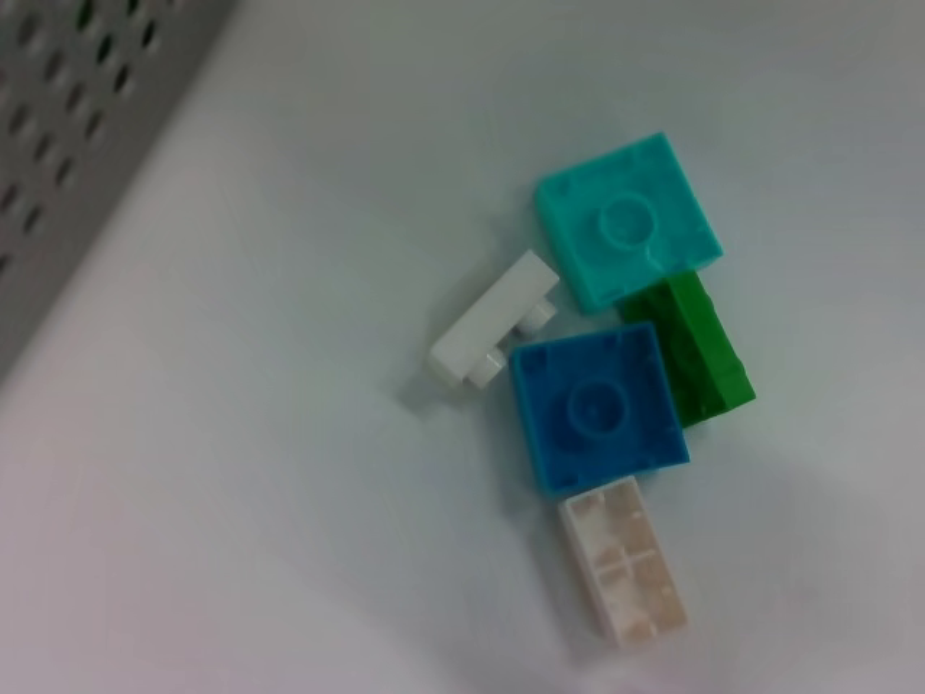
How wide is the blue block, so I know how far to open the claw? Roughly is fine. 32 millimeters
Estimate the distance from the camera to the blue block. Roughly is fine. 190 millimeters
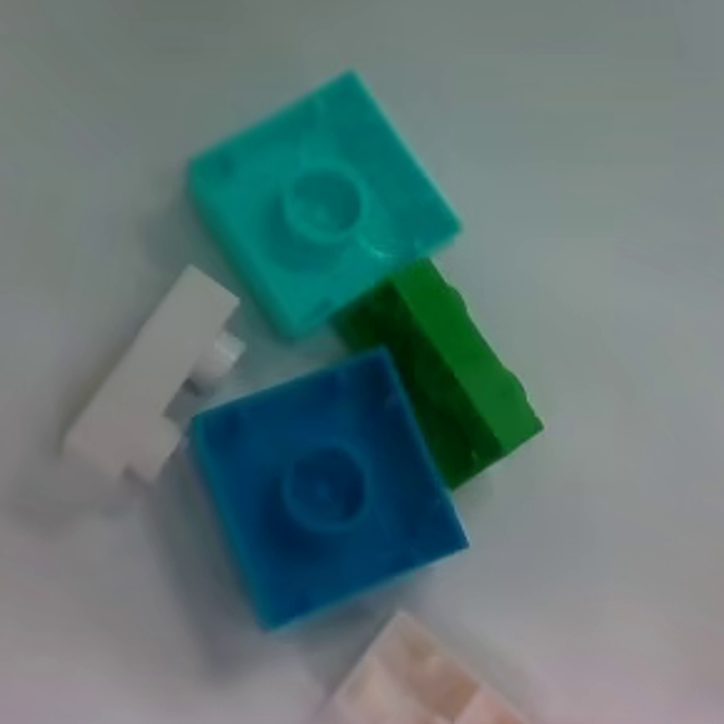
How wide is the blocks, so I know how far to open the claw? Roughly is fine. 34 millimeters
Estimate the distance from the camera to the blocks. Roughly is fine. 237 millimeters
